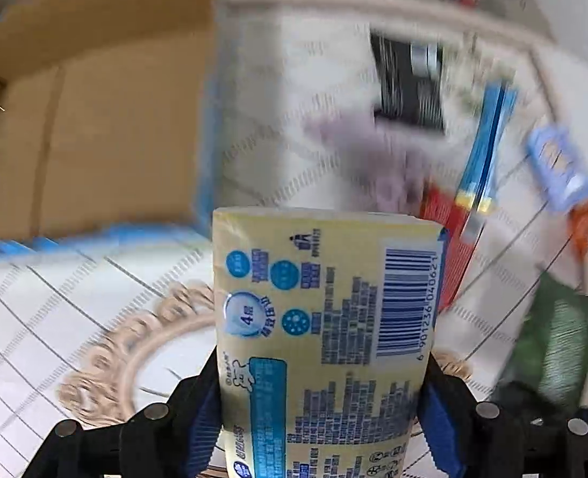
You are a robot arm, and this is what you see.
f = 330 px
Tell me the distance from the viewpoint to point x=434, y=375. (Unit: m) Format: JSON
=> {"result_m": 0.088}
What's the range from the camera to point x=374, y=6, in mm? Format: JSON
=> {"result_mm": 311}
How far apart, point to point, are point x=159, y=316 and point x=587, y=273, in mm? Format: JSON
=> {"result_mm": 471}
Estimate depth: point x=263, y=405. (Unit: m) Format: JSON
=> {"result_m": 0.085}
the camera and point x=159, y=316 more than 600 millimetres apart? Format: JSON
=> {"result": false}
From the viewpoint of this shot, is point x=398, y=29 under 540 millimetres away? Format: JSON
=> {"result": true}
